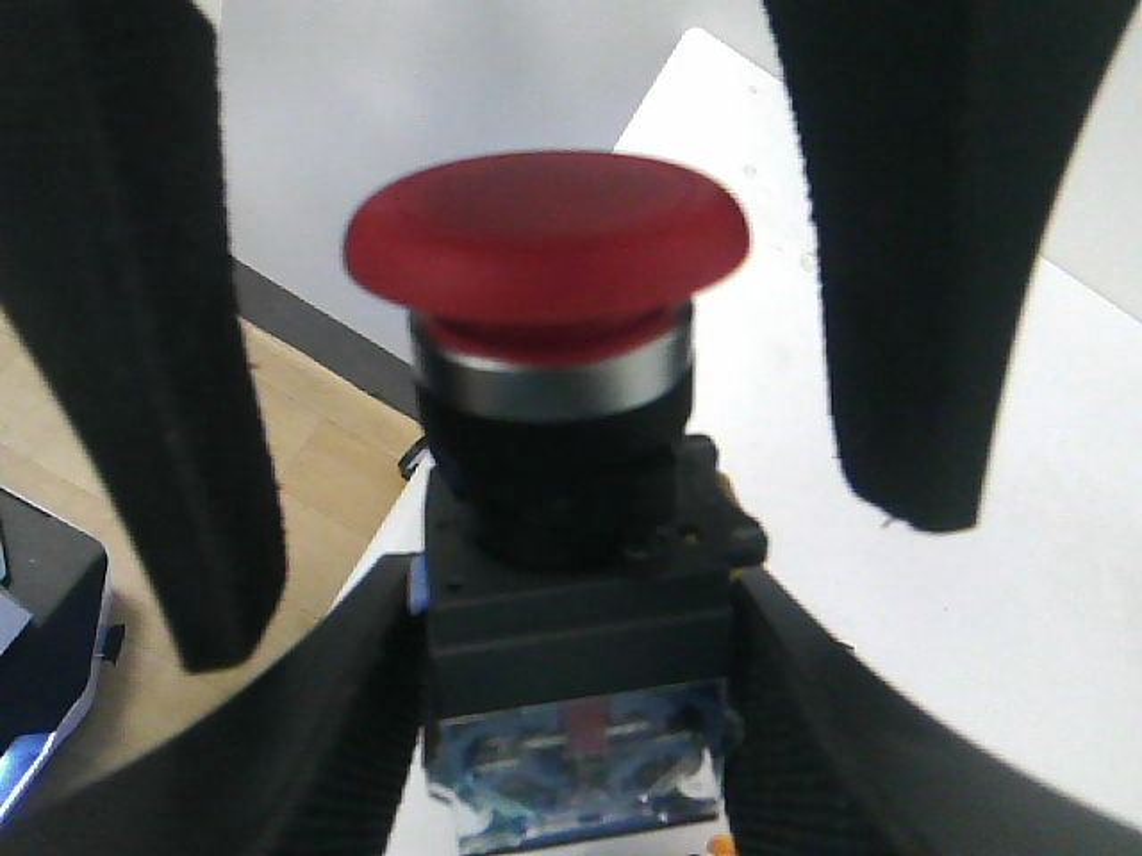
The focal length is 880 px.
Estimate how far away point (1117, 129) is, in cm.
60.1
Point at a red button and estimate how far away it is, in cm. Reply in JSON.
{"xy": [537, 257], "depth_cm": 7.2}
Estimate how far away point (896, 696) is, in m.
0.074
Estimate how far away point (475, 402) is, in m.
0.078
